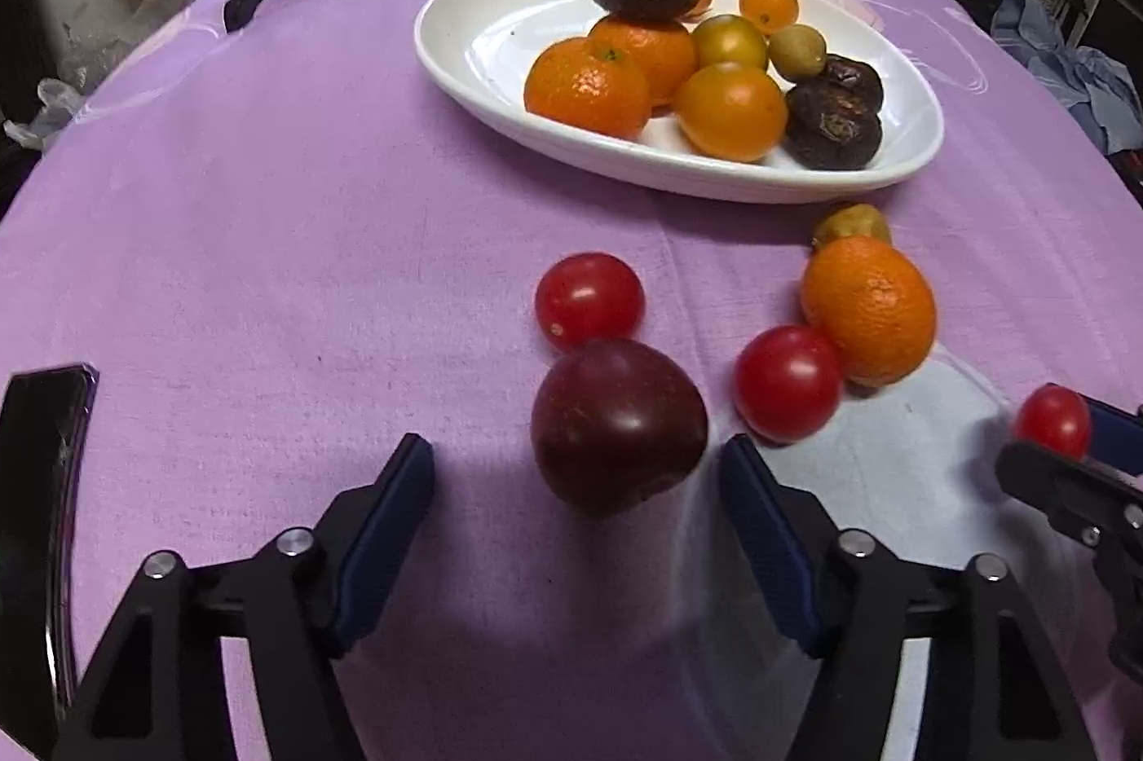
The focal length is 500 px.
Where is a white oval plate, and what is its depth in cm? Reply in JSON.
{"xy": [893, 173], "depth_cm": 13.7}
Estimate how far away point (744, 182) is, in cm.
13.4
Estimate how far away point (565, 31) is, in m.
0.241
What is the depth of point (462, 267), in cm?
15.4
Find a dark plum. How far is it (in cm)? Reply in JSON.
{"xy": [620, 425], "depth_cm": 9.5}
